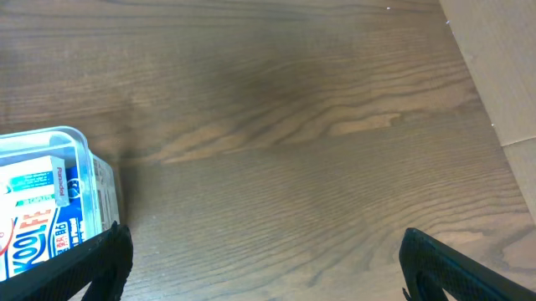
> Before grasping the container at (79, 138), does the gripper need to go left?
yes
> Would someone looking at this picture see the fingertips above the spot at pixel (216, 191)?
no
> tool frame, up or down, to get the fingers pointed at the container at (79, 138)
down
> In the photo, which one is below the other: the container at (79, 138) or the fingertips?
the fingertips
